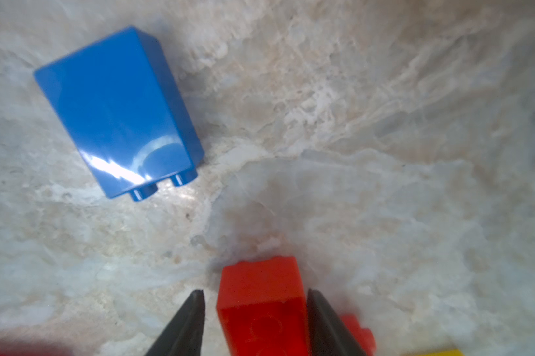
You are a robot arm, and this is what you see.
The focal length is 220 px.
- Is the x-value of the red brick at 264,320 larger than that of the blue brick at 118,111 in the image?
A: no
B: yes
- B
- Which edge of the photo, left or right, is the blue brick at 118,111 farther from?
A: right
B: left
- A
